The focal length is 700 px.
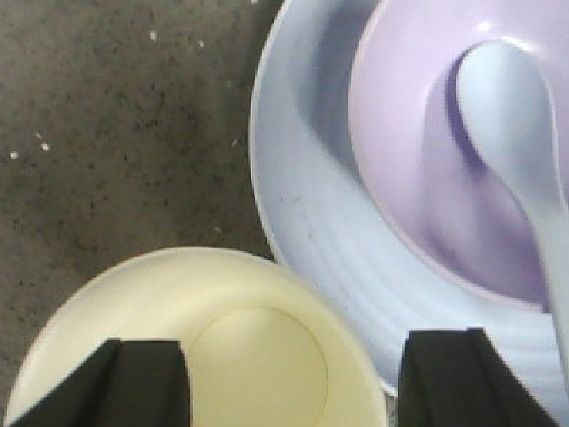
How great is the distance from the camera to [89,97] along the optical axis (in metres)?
0.308

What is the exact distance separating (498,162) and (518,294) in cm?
5.6

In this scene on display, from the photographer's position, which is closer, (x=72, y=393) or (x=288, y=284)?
(x=72, y=393)

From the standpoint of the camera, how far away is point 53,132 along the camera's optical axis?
0.307 m

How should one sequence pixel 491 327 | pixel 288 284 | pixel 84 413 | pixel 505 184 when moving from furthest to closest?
pixel 491 327, pixel 505 184, pixel 288 284, pixel 84 413

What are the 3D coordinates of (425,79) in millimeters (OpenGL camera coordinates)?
(56, 54, -280)

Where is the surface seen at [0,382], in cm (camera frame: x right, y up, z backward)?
(-11.7, -7.0, -29.6)

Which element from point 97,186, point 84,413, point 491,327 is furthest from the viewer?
point 97,186

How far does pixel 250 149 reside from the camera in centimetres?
26.7

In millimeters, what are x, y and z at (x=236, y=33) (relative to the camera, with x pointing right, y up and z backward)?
(-21, 78, -305)

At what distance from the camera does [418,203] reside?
0.270 meters

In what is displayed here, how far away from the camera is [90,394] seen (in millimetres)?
97

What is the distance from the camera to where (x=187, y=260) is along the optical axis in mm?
177

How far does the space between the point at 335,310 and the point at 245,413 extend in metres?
0.098

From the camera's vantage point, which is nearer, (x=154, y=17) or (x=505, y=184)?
(x=505, y=184)

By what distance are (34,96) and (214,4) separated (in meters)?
0.088

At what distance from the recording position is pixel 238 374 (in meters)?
0.257

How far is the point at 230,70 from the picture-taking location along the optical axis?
0.994 ft

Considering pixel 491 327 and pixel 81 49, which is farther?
pixel 81 49

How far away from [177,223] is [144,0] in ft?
0.330

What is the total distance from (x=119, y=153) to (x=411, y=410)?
0.746ft

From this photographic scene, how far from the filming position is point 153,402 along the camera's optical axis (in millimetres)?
94

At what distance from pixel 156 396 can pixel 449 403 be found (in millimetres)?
39
